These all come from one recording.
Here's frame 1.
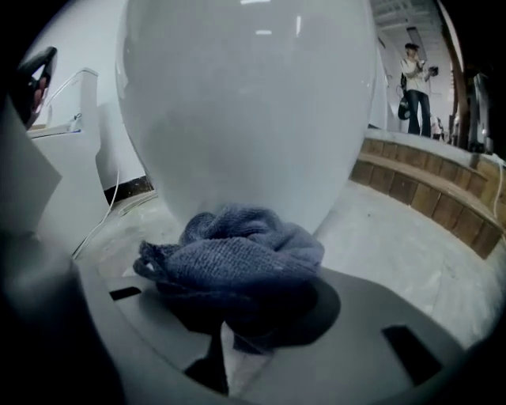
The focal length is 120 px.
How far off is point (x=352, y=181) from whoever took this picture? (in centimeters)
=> 43.1
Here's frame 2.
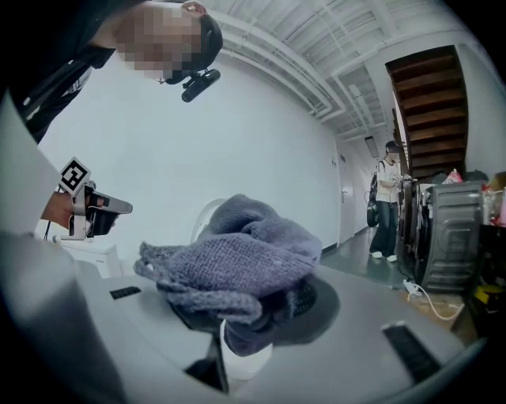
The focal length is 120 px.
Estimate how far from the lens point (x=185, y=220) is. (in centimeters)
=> 69.4
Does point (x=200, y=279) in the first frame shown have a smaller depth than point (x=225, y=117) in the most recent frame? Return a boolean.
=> True
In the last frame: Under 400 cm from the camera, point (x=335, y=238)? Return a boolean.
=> True
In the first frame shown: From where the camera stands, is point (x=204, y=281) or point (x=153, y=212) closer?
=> point (x=204, y=281)
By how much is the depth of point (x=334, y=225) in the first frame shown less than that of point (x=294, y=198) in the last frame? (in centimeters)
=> 101.3
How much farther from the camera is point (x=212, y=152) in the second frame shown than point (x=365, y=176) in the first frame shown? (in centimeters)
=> 44.0
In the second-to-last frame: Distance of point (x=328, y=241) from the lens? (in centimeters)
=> 19.3
